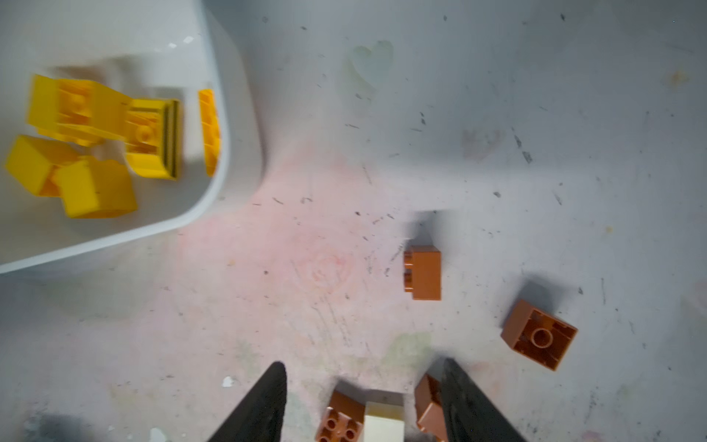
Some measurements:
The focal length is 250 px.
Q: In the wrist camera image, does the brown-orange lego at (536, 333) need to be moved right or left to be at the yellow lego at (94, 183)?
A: left
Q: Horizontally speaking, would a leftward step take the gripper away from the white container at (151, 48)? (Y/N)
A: N
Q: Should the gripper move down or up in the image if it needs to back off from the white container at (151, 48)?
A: down
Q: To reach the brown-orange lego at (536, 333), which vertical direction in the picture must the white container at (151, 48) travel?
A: down
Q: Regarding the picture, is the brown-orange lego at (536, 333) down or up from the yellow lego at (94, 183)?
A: down
